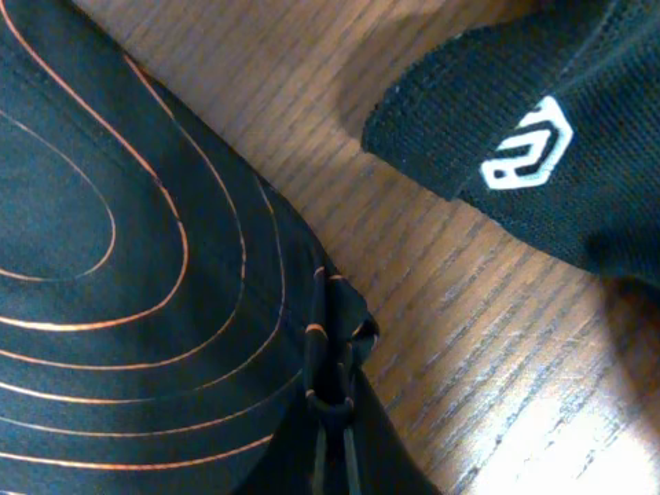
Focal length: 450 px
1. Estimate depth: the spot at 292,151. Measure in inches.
I'd say 4 inches.
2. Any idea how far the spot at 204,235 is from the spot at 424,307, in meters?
Somewhere around 0.05 meters.
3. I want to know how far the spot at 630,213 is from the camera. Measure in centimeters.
Estimated at 8 centimeters.
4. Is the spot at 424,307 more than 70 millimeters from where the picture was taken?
Yes.
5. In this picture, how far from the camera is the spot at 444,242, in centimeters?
It's about 10 centimeters away.
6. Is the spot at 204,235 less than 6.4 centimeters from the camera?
No.
